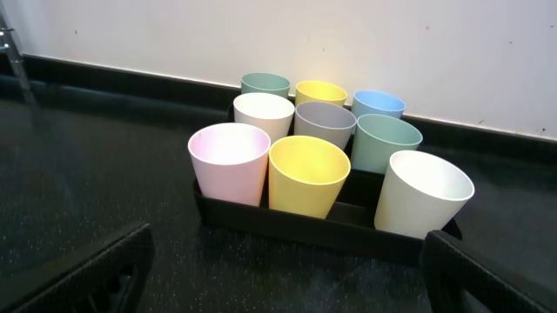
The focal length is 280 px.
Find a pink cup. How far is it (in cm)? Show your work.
Pixel: (229, 146)
Endpoints: (220, 199), (232, 122)
Apparent span = √((232 - 220)² + (199 - 122)²) = 78 px
True span ≈ 8.1 cm
Distance from the camera = focal length · true span / apparent span = 280 · 8.1 / 78 = 29.1 cm
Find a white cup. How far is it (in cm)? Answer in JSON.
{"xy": [414, 211], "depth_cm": 24.6}
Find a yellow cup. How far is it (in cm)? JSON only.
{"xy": [310, 163], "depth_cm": 30.2}
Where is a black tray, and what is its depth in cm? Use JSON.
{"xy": [345, 233], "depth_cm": 26.3}
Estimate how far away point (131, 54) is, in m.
0.512
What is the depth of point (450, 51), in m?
0.430
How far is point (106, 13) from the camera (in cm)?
47.8
